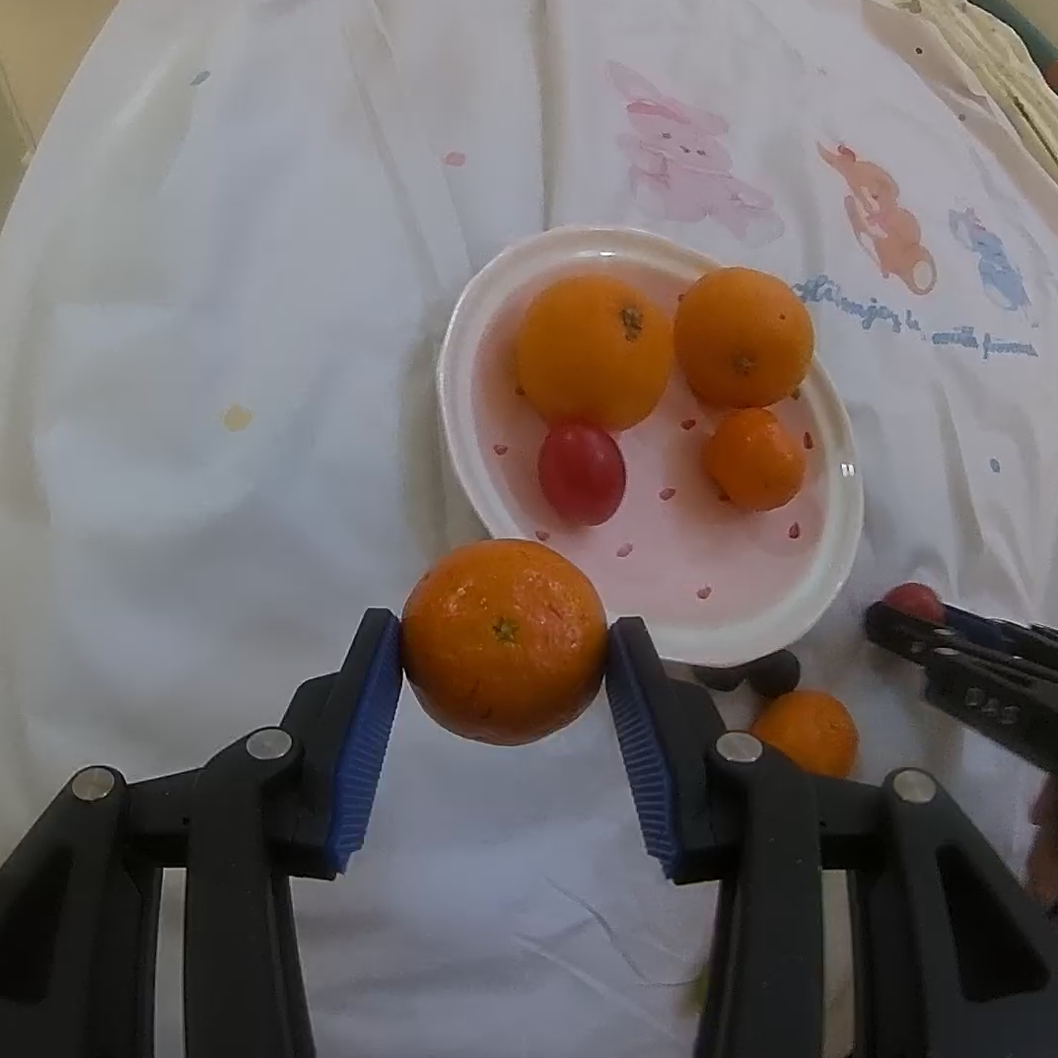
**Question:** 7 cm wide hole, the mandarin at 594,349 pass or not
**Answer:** Yes.

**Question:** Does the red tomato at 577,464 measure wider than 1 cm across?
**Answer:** Yes.

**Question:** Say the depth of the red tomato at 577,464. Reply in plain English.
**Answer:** The red tomato at 577,464 lies at roughly 209 mm from the camera.

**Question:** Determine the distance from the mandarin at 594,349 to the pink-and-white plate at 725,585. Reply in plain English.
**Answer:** The mandarin at 594,349 and the pink-and-white plate at 725,585 are 109 mm apart.

